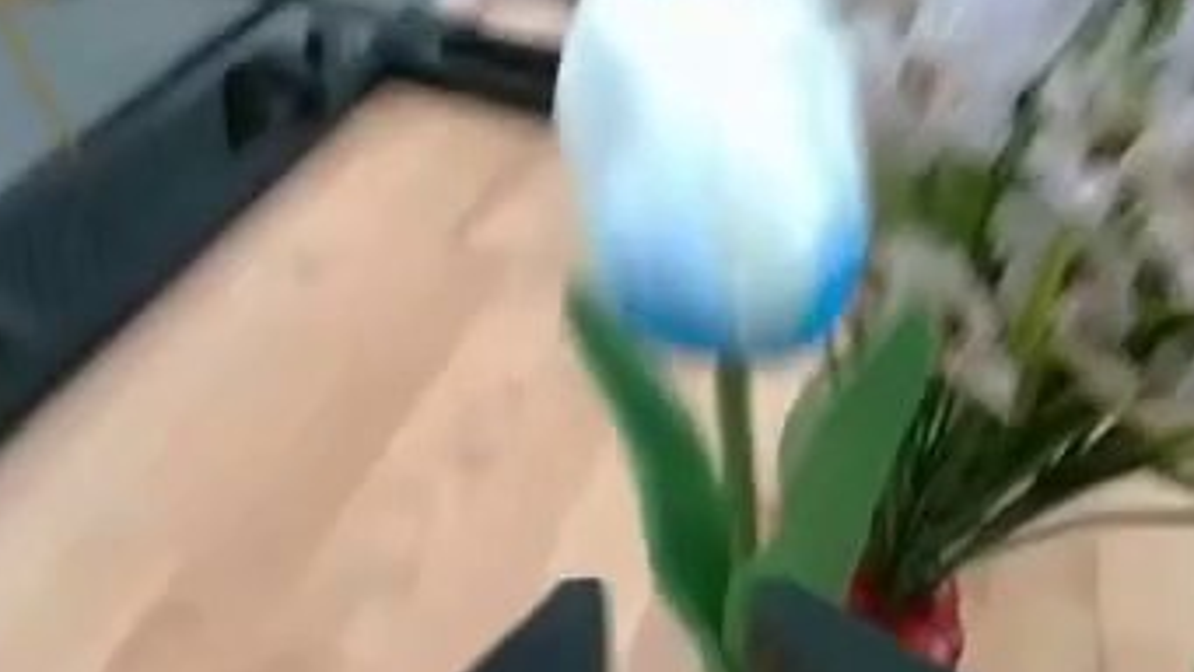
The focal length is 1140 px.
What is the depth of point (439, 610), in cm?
48.7
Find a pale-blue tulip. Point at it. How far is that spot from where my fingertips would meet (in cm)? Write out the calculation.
Where the fingertips would meet: pixel (675, 651), depth: about 11.0 cm
Pale-blue tulip: pixel (705, 96), depth: about 12.6 cm
Forward = object depth - fingertip depth = 12.6 - 11.0 = 1.6 cm
Right of the fingertips: about 0.5 cm
Down from the fingertips: about -5.9 cm
Straight-line distance = sqrt(forward^2 + right^2 + down^2) = sqrt(1.6^2 + 0.5^2 + (-5.9)^2) = 6.1 cm
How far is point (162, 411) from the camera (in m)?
0.562
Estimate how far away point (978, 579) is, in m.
0.519
